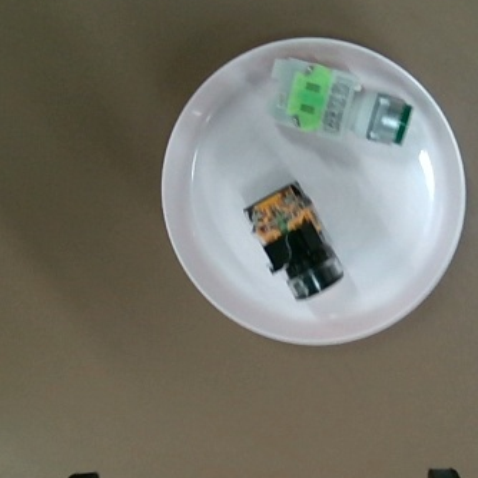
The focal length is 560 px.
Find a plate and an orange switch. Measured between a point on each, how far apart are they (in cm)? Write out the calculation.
Plate: at (216, 198), depth ≈ 35.6 cm
Orange switch: at (295, 241), depth ≈ 32.9 cm
Difference across the image ≈ 5.9 cm
Depth difference = 35.6 - 32.9 = 2.7 cm
Straight-line distance = √(difference across the image² + depth difference²) = √(5.9² + 2.7²) = 6.5 cm
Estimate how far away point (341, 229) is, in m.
0.350
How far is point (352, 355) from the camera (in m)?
0.376
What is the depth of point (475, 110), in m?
0.320
